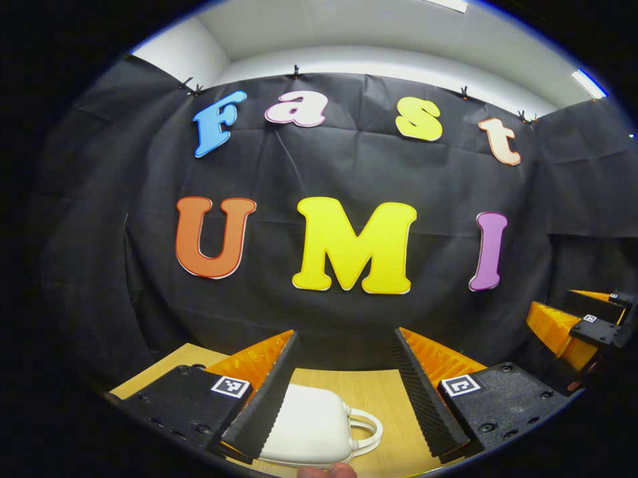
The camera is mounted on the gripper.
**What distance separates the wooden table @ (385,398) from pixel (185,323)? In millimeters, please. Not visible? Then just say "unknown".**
702 millimetres

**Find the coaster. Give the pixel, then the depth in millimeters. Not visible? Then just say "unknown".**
unknown

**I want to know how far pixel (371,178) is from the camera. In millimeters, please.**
579 millimetres

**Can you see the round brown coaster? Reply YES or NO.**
NO

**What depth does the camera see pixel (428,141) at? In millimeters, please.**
579 millimetres

